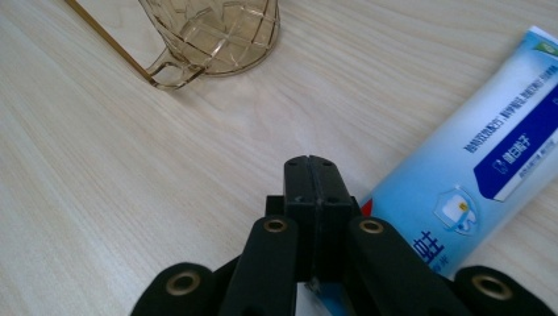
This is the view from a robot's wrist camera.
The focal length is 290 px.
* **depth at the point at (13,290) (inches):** 5.0
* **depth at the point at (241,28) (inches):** 5.9
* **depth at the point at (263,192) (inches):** 5.4
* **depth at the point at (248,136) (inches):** 5.9
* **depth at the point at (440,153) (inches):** 4.2
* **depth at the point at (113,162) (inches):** 6.0
